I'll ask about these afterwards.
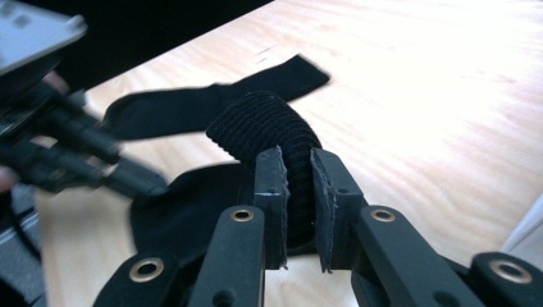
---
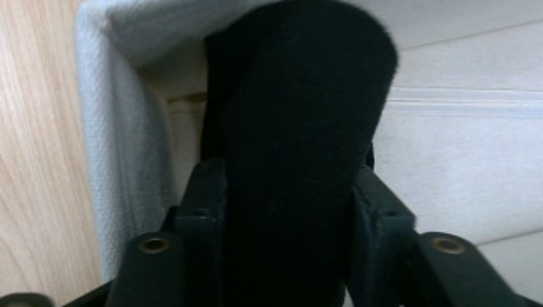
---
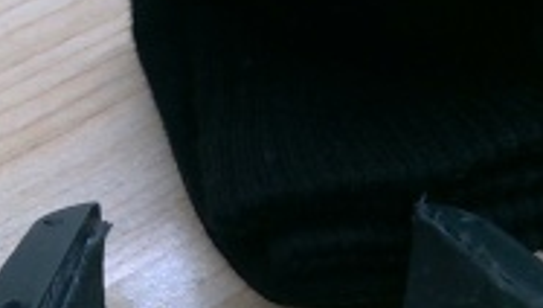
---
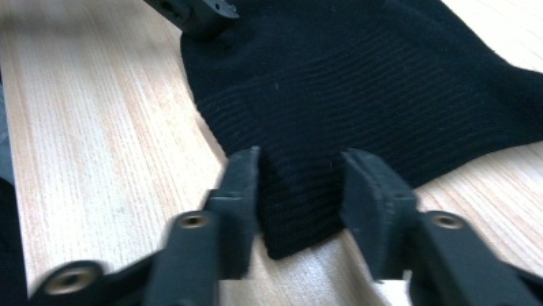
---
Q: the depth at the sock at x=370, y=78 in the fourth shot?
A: 116 mm.
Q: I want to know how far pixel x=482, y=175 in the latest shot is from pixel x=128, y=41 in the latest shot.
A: 183 mm.
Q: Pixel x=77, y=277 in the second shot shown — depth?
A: 160 mm.
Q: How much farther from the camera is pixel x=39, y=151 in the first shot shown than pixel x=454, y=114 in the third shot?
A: 65 mm.
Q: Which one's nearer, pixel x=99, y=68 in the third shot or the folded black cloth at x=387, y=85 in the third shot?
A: The folded black cloth at x=387, y=85 in the third shot.
